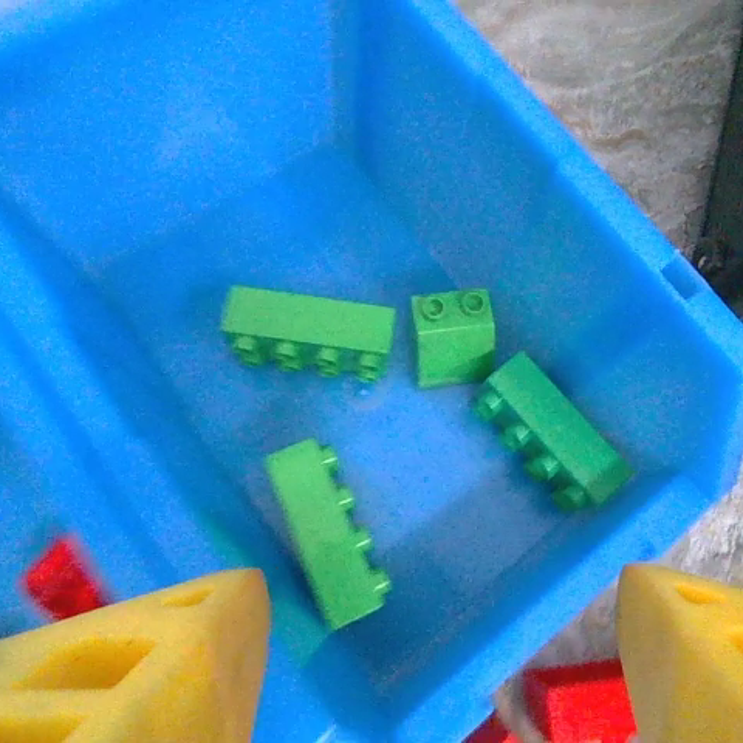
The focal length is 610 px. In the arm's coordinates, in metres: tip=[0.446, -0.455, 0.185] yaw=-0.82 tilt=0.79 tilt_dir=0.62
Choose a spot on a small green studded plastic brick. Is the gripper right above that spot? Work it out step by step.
Small green studded plastic brick: at (452, 321)
Going straight down, the gripper lands at: (388, 591)
Offset right in the image ≈ 0.021 m
Offset up in the image ≈ 0.100 m
Image right, in the arm's axes = (cos(yaw), sin(yaw)) = (cos(-0.82), sin(-0.82)) = (0.682, -0.731)
Image up, in the arm's axes = (-sin(yaw), cos(yaw)) = (0.731, 0.682)
Move = offset right × image right + offset up × image up = 0.021 × (0.682, -0.731) + 0.100 × (0.731, 0.682) = (0.087, 0.053) m
New position = tip + move = (0.446, -0.455) + (0.087, 0.053) = (0.533, -0.402) m
Length of the move = √(0.087² + 0.053²) = 0.102 m
Lined up (within 0.02 m)? 0.102 ≥ 0.02, so no
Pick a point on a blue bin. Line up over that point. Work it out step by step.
Blue bin: at (136, 158)
Going straight down, the gripper lands at: (388, 591)
Offset right in the image ≈ -0.099 m
Offset up in the image ≈ 0.148 m
Image right, in the arm's axes = (cos(yaw), sin(yaw)) = (cos(-0.82), sin(-0.82)) = (0.682, -0.731)
Image up, in the arm's axes = (-sin(yaw), cos(yaw)) = (0.731, 0.682)
Move = offset right × image right + offset up × image up = -0.099 × (0.682, -0.731) + 0.148 × (0.731, 0.682) = (0.041, 0.173) m
New position = tip + move = (0.446, -0.455) + (0.041, 0.173) = (0.487, -0.282) m
Length of the move = √(0.041² + 0.173²) = 0.178 m
Already lined up (within 0.02 m)? 0.178 ≥ 0.02, so no
